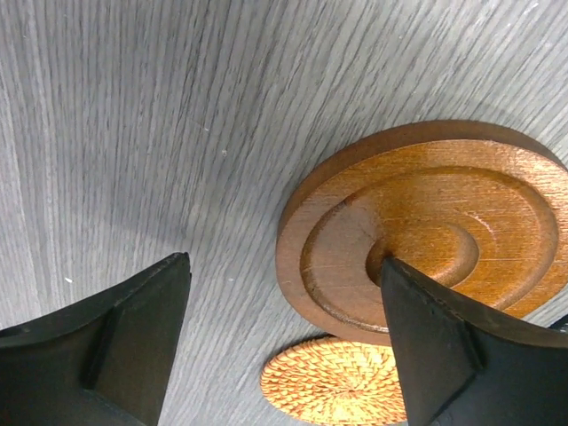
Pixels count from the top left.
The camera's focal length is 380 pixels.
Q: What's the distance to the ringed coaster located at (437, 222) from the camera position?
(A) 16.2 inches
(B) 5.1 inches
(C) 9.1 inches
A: (B) 5.1 inches
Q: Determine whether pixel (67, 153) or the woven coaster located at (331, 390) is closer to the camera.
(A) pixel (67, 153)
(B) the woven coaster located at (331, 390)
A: (A) pixel (67, 153)
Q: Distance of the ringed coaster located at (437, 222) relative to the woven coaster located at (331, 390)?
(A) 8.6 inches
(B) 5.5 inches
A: (B) 5.5 inches
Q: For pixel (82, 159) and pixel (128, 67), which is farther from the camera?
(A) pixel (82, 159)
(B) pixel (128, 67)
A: (A) pixel (82, 159)
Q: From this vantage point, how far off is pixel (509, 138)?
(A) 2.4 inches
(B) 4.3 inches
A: (B) 4.3 inches
